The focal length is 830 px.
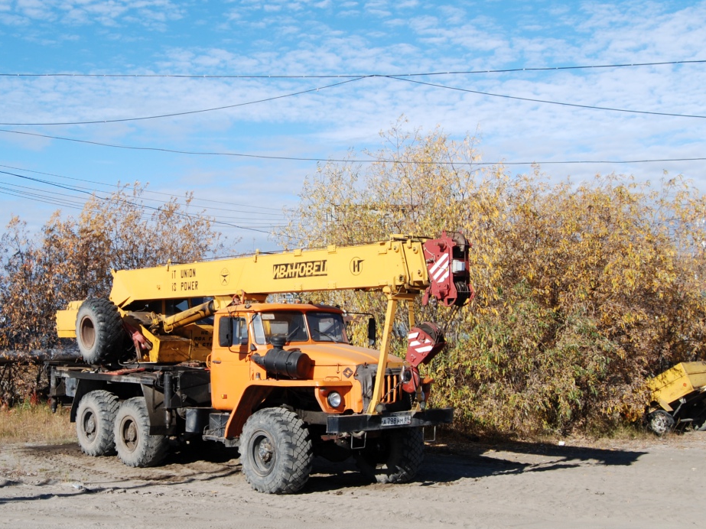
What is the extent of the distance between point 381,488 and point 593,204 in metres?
9.06

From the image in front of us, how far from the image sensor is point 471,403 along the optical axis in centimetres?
1606

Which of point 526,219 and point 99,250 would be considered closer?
point 526,219

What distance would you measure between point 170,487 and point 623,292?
10.0 meters

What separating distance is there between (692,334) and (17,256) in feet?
53.9

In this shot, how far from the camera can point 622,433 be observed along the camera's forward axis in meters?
17.2

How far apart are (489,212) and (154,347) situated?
276 inches

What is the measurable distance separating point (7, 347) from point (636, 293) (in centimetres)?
1500

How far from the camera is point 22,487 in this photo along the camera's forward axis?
10941 millimetres

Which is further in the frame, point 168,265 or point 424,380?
point 168,265

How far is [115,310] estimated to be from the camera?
45.9 feet

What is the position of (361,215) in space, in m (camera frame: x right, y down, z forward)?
(0.19, -1.08, 18.49)

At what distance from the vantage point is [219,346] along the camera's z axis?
39.6 feet

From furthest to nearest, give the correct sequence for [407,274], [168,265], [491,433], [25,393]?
[25,393] > [491,433] > [168,265] > [407,274]

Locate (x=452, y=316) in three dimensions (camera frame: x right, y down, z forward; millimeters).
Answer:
(1650, 856, 13731)

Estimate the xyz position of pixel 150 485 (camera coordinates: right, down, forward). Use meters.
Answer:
(-2.78, 3.03, 11.48)

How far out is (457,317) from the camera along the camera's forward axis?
16477 millimetres

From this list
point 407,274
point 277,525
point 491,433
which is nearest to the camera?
point 277,525

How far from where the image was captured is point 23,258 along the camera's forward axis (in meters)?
21.2

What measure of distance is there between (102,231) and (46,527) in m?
15.1

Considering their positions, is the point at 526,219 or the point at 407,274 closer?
the point at 407,274

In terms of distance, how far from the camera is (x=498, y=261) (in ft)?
52.9

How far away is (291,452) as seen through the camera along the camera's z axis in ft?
34.2
